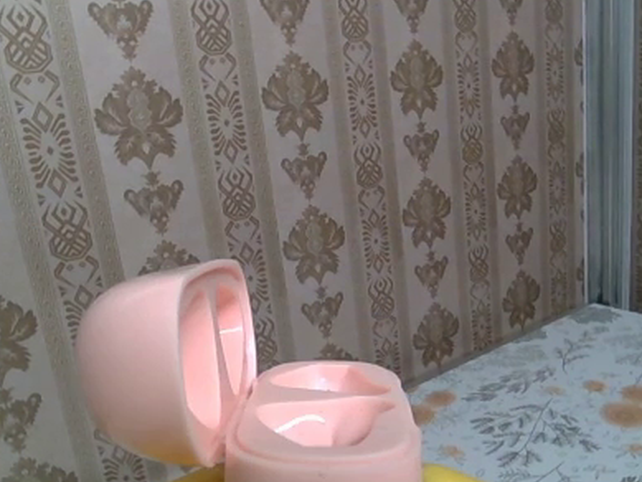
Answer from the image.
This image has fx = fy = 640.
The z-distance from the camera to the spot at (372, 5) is 59.8 cm.
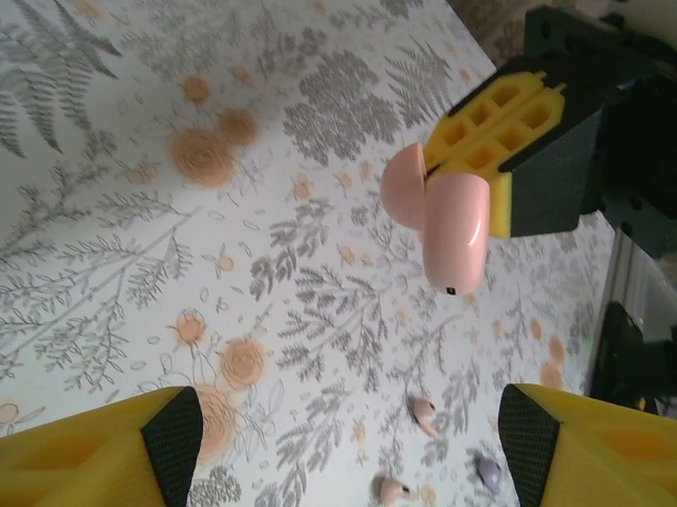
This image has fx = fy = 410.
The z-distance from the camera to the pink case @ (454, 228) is 12.7 cm.
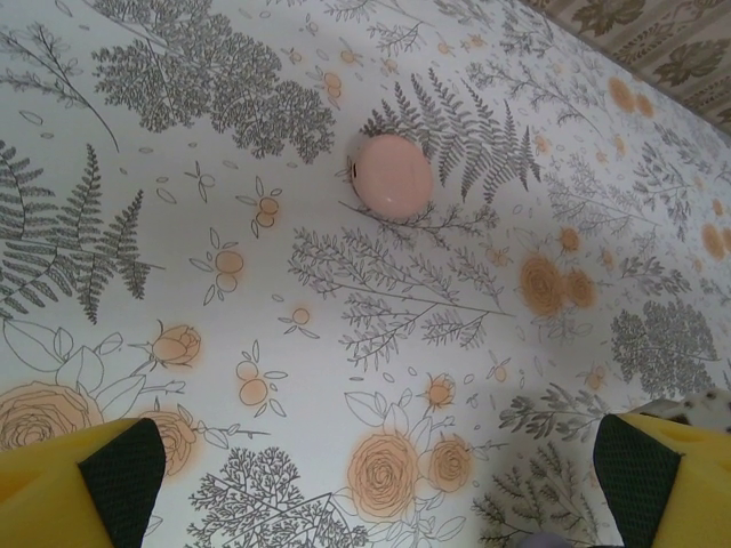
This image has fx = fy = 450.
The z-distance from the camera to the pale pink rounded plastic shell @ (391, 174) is 24.6 cm.
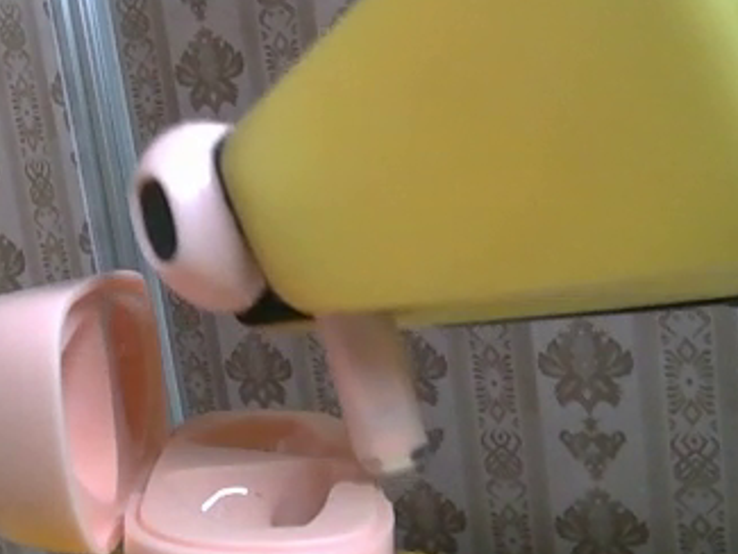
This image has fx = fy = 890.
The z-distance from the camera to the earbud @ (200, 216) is 6.3 cm.
